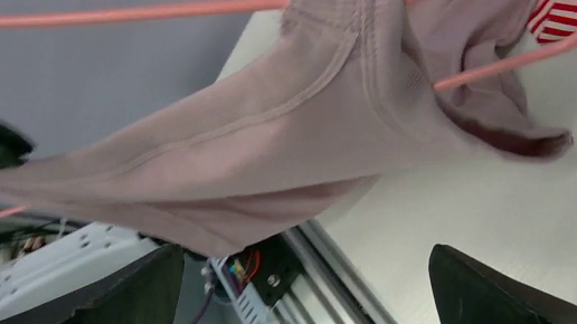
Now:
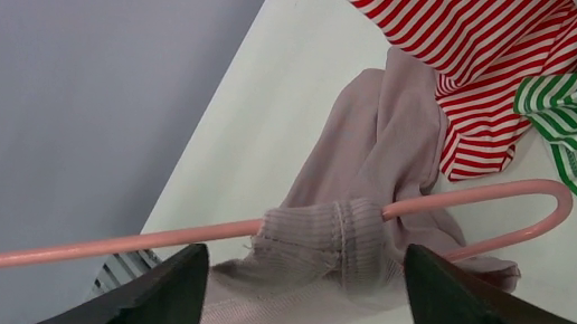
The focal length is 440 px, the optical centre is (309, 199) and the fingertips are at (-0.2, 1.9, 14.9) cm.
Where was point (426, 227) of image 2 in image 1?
[490, 89]
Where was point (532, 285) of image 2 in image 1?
out of view
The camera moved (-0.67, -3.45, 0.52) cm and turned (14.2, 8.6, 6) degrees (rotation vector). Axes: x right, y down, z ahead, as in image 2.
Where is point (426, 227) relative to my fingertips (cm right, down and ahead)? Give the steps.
Same point in image 1: (490, 89)
Lens distortion: small
Without the rotation = (490, 89) rotated by (-14.2, -8.6, -6) degrees = (406, 189)
Shift in y = 189 - 227 = -38 px
Pixels from centre = 189 - 199 = -10 px
Depth = (focal length * move down - pixels from centre * move ahead) / shift = (440 * (-3.45) - (-10) * 0.52) / (-38) = (-1518 - (-5.2)) / (-38) = -1512.8 / (-38) = 39.8 cm
Right of the camera = (x - centre x) * depth / focal length = (426 - 309) * 39.8 / 440 = 10.6 cm
Down from the camera = (y - centre y) * depth / focal length = (227 - 199) * 39.8 / 440 = 2.5 cm
Offset = (right, down, depth) - fingertips = (10.6, 2.5, 39.8) - (-0.2, 1.9, 14.9) = (10.8, 0.6, 24.9) cm
If I closed now, would that point be between the fingertips? no
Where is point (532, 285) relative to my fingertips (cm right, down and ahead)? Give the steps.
Same point in image 1: out of view, so can't triangulate
Estimated depth: about 33.8 cm
Right of the camera: about 17.3 cm
Down from the camera: about 6.7 cm
Offset = (right, down, depth) - fingertips = (17.3, 6.7, 33.8) - (-0.2, 1.9, 14.9) = (17.5, 4.8, 18.9) cm
If I closed now, would that point be between the fingertips? no
